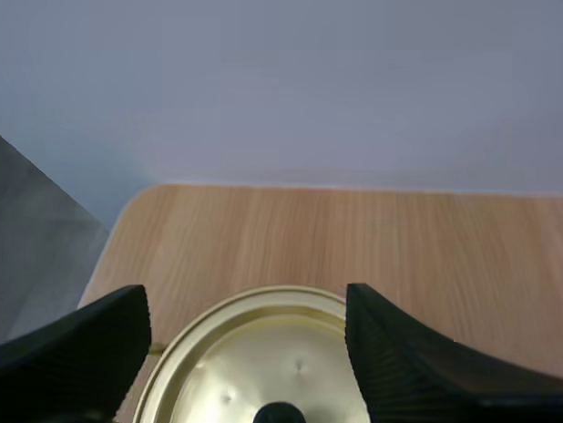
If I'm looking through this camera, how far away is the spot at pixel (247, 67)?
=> I'd estimate 10.2 inches.
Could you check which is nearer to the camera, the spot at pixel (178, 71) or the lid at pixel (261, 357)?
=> Going with the lid at pixel (261, 357).
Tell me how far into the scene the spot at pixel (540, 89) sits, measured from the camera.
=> 9.5 inches.
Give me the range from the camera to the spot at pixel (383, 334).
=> The camera is 3.3 inches from the spot at pixel (383, 334).
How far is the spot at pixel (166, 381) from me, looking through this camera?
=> Somewhere near 8.5 inches.
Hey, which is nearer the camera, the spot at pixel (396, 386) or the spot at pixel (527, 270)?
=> Closer: the spot at pixel (396, 386)
